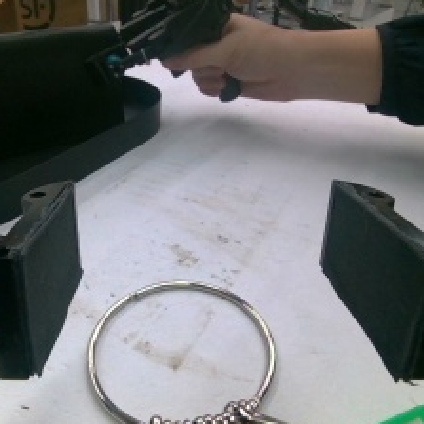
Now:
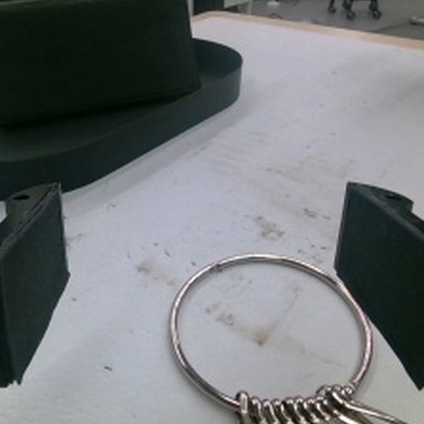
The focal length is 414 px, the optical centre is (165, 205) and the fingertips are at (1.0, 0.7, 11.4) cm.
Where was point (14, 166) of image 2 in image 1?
out of view
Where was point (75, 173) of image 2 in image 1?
out of view
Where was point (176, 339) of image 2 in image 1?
[94, 371]
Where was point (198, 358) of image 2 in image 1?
[115, 388]
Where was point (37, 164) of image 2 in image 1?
out of view
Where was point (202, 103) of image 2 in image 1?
[124, 136]
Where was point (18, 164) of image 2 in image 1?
out of view
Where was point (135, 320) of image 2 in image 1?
[54, 356]
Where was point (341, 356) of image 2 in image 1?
[248, 372]
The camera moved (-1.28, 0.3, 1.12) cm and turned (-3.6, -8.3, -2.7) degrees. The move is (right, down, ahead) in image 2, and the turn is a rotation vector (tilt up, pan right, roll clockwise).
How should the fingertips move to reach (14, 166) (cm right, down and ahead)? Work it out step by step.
Same point in image 1: out of view, so can't triangulate
Estimated depth ≈ 25.4 cm
Right of the camera = (x - centre x) * depth / focal length = (14 - 165) * 25.4 / 414 = -9.3 cm
Down from the camera = (y - centre y) * depth / focal length = (166 - 205) * 25.4 / 414 = -2.4 cm
Offset = (right, down, depth) - fingertips = (-9.3, -2.4, 25.4) - (1.0, 0.7, 11.4) = (-10.3, -3.1, 14.0) cm
Between the fingers? no
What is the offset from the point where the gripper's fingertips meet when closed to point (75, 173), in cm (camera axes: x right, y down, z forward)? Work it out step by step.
Same point in image 1: out of view, so can't triangulate
Estimated depth ≈ 27.2 cm
Right of the camera = (x - centre x) * depth / focal length = (75 - 165) * 27.2 / 414 = -5.9 cm
Down from the camera = (y - centre y) * depth / focal length = (173 - 205) * 27.2 / 414 = -2.1 cm
Offset = (right, down, depth) - fingertips = (-5.9, -2.1, 27.2) - (1.0, 0.7, 11.4) = (-6.9, -2.8, 15.8) cm
Between the fingers? no
